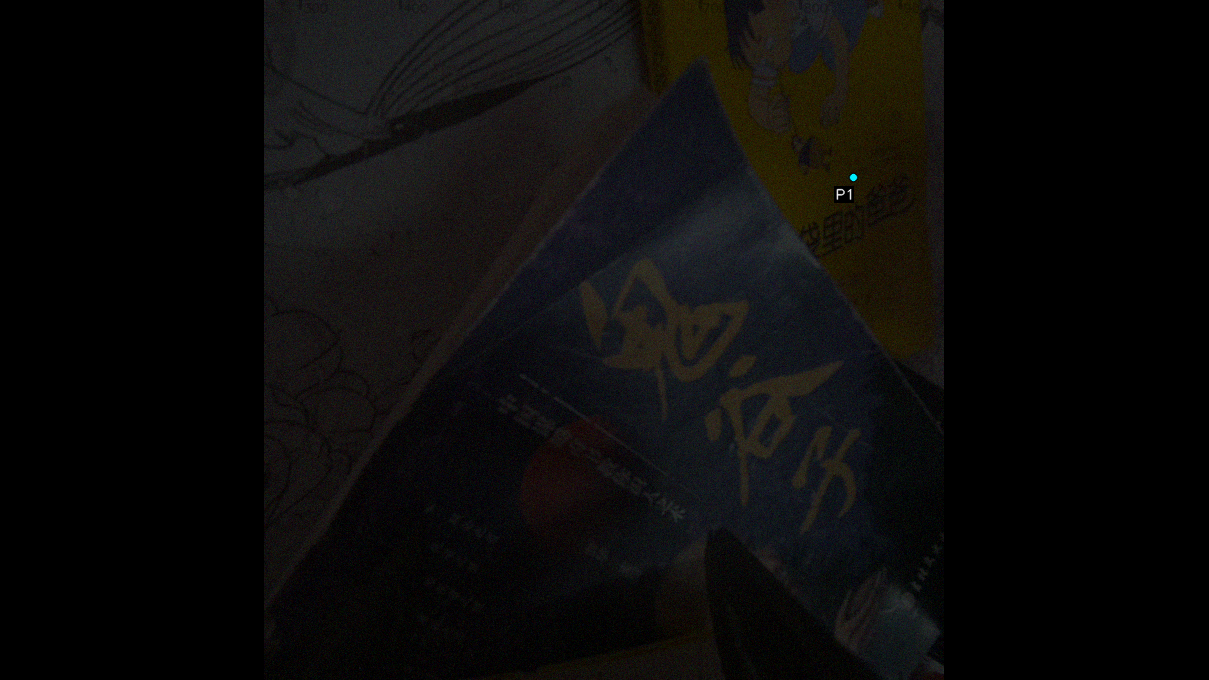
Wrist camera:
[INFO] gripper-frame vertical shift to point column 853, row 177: up by 7.0 cm
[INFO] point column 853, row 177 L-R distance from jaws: right by 13.2 cm
